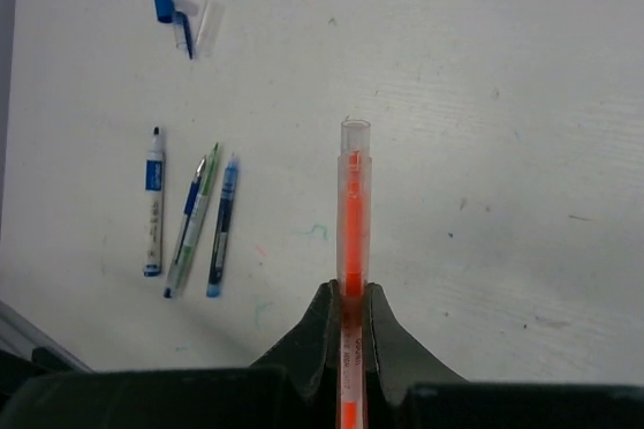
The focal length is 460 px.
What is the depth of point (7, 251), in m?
0.610
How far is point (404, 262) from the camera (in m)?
0.291
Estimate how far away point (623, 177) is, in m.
0.224
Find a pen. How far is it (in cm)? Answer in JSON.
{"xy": [233, 170], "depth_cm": 36.8}
